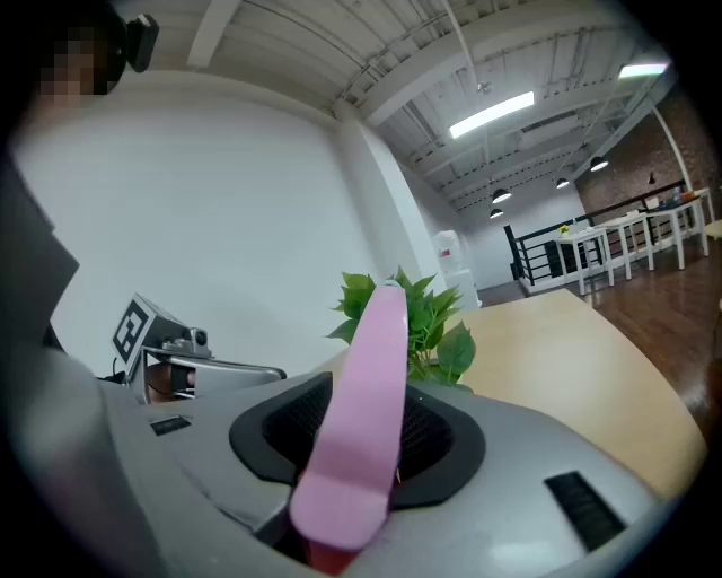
Between the surface at 280,185 and the surface at 361,208, what's the distance? Give it in cm.
=> 65.1
How far off is the surface at 234,251 from whoever took this picture? Give it in cm.
=> 60.7
Find which of the surface at 467,187 and the surface at 415,341 lies farther from the camera.
=> surface at 467,187
Range to the surface at 280,185? Give it in cm.
=> 82.3
Which is further off, the surface at 361,208 or the surface at 499,277?
=> surface at 499,277
Estimate how far from the lens the surface at 441,396 is. Give it in cm.
=> 7.2
